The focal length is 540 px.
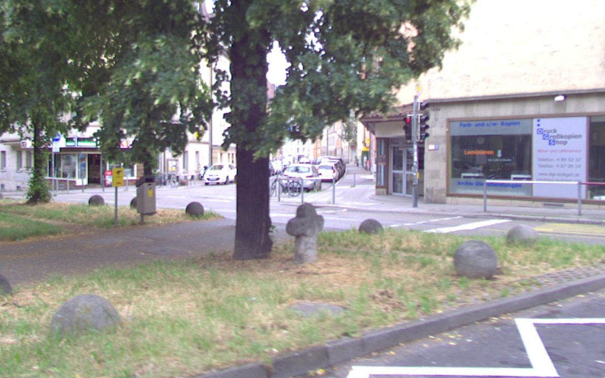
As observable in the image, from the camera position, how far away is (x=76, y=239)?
1061 centimetres

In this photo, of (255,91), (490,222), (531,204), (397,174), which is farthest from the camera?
(397,174)

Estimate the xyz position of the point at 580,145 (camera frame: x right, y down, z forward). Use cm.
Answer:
(826, -126, 1641)

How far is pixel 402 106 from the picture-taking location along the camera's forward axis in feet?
20.6

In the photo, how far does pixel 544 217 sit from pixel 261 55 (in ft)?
36.7

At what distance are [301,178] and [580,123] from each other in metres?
15.4

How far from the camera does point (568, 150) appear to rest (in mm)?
16640

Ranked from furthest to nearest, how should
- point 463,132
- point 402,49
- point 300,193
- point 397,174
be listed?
point 300,193 → point 397,174 → point 463,132 → point 402,49

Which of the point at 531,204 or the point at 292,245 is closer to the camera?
the point at 292,245

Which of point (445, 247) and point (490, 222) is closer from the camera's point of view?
point (445, 247)

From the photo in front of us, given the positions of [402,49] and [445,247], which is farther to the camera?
[445,247]

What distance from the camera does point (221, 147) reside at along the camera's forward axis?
21.6 feet

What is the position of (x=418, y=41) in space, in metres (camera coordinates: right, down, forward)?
(1.70, -2.11, 7.95)

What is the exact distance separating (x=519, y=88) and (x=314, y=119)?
13.8 meters

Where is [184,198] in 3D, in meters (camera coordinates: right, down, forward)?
(-5.70, 0.45, 26.18)

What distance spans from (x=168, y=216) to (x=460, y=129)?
10369mm

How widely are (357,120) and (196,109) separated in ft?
6.22

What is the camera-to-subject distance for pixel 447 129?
19049 mm

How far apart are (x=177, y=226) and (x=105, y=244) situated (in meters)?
2.92

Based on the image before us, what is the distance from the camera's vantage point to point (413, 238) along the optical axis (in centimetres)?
971

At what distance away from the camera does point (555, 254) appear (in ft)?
25.9

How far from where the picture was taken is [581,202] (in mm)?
16464

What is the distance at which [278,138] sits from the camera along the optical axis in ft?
18.7
